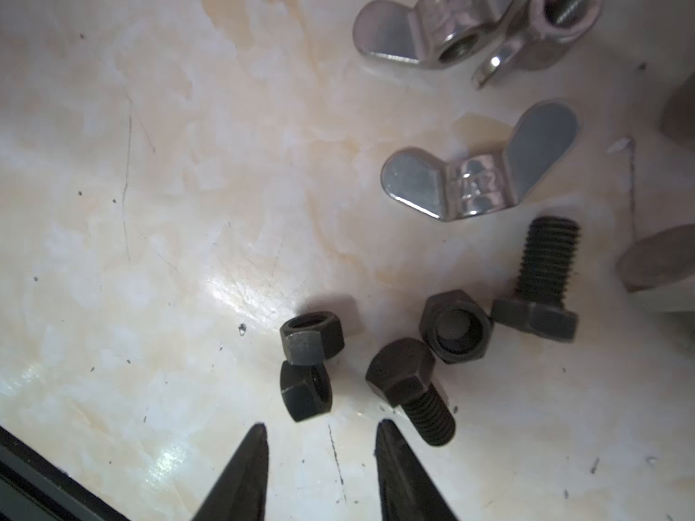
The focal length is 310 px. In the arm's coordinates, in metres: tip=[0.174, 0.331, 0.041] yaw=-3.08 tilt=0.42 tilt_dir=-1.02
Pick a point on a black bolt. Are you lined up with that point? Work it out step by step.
Black bolt: pixel (410, 388)
Where the gripper would land: (342, 395)
Error right in the image ≈ 0.025 m
Error up in the image ≈ 0.015 m
Image right, in the arm's axes = (cos(yaw), sin(yaw)) = (cos(-3.08), sin(-3.08)) = (-0.998, -0.062)
Image up, in the arm's axes = (-sin(yaw), cos(yaw)) = (0.062, -0.998)
Move = error right × image right + error up × image up = 0.025 × (-0.998, -0.062) + 0.015 × (0.062, -0.998) = (-0.024, -0.017) m
Target = tip + move = (0.174, 0.331) + (-0.024, -0.017) = (0.150, 0.314) m
Length of the move = √((-0.024)² + (-0.017)²) = 0.029 m
Lined up (within 0.02 m)? 0.029 ≥ 0.02, so no
